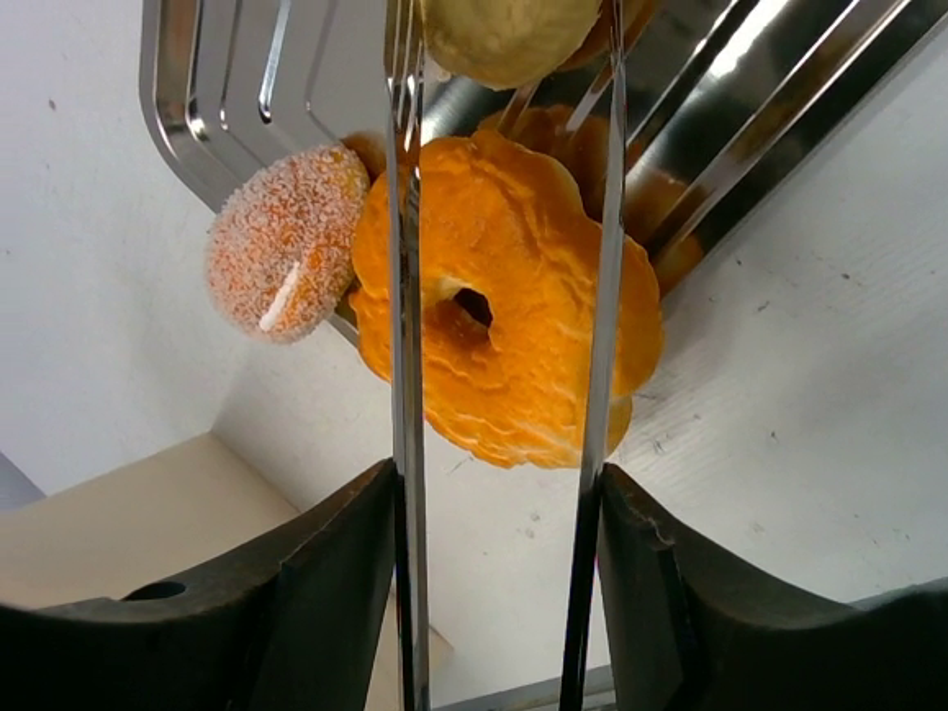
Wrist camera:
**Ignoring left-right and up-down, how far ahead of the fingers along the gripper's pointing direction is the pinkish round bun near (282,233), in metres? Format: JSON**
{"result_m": 0.140}

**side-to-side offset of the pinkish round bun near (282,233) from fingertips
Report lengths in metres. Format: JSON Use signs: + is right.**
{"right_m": -0.095}

